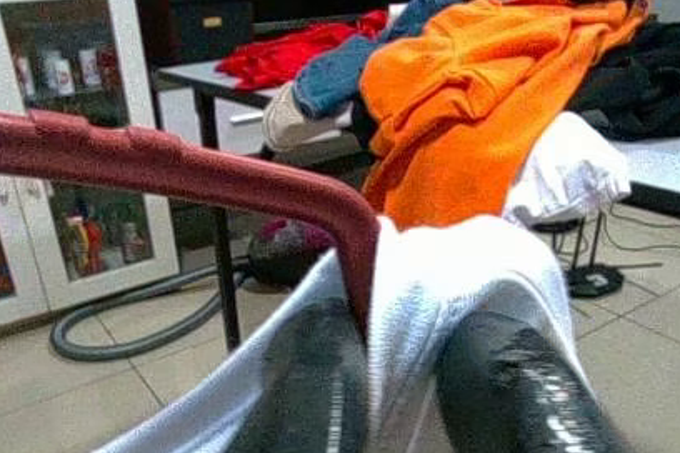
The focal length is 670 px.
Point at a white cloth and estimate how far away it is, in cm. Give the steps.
Location: (572, 175)
Edge pixels: (529, 155), (593, 211)
Apparent size = sqrt((593 - 529)**2 + (211 - 155)**2) = 85 px
Actual size ~ 7.5 cm
Distance = focal length * actual size / apparent size = 670 * 7.5 / 85 = 59.1 cm
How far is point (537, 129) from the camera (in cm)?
60.5
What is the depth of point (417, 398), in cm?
9.1
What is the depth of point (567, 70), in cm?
63.5
